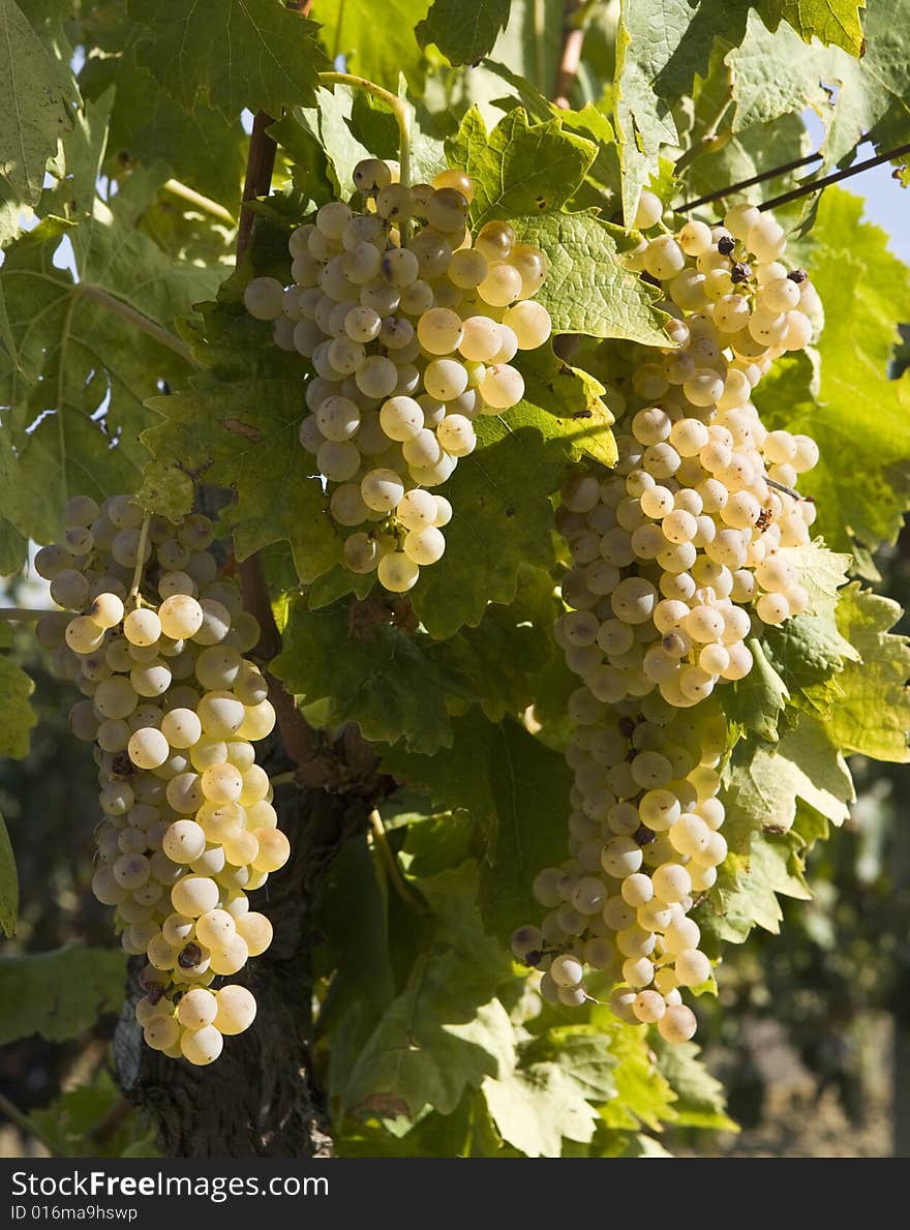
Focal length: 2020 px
- Width across the grape bunch seen at 673,616, please. In cm, please. Answer in a sentence.
- I'd estimate 8.4 cm.
- Need the grape bunch seen at 673,616's length. In cm, please. Tell me briefly.
- 28.0 cm.
